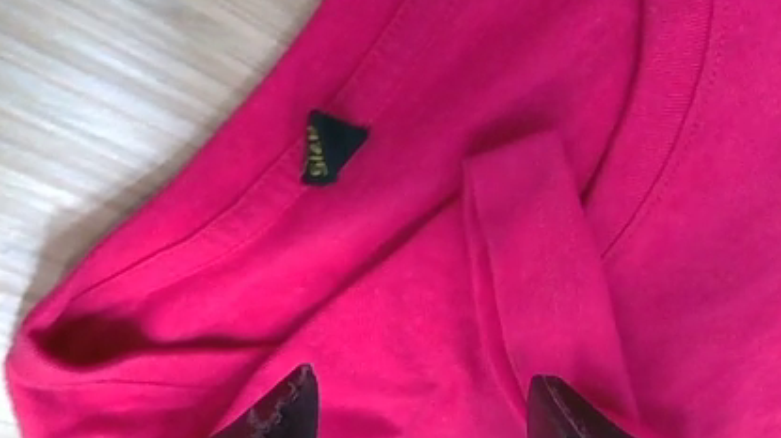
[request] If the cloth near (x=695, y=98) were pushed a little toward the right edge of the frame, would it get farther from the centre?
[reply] yes
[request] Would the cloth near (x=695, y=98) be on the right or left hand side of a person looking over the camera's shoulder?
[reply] right
